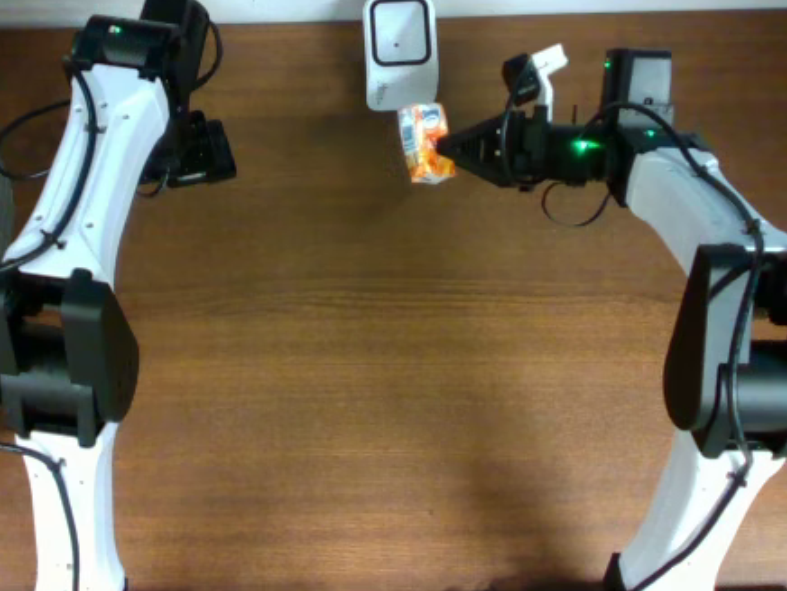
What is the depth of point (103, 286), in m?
0.519
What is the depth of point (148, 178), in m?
0.789
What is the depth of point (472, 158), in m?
0.821
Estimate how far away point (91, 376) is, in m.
0.543
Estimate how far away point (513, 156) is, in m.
0.801
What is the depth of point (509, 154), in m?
0.805
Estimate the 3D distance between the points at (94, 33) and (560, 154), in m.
0.439
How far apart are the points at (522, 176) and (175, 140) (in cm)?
32.7
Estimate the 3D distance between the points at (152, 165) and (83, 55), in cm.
16.8
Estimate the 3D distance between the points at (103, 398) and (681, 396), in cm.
39.0
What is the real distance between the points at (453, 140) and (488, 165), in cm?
4.5
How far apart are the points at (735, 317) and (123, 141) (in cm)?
42.4
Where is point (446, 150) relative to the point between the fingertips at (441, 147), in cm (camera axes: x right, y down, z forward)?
0.5, 0.4, -0.5
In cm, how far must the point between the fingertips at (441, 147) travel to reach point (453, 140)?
1.5
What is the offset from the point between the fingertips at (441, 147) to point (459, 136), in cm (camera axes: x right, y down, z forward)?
1.7, -1.0, -0.8
